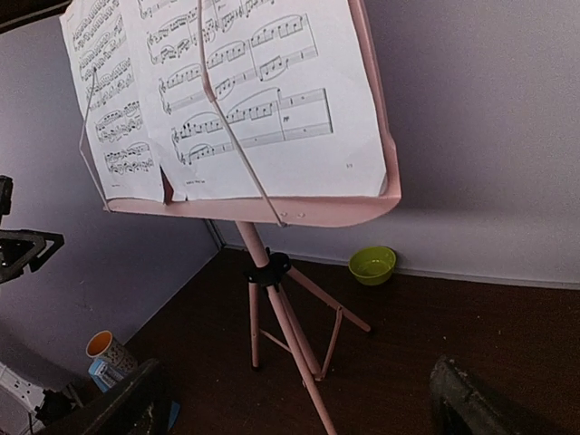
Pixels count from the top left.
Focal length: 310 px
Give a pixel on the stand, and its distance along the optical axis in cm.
(273, 273), 36.8 cm

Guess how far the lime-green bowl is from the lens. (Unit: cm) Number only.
74.2

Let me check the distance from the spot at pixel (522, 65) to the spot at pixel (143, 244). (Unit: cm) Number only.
104.3

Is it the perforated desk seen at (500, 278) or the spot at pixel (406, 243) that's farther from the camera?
No perforated desk visible.

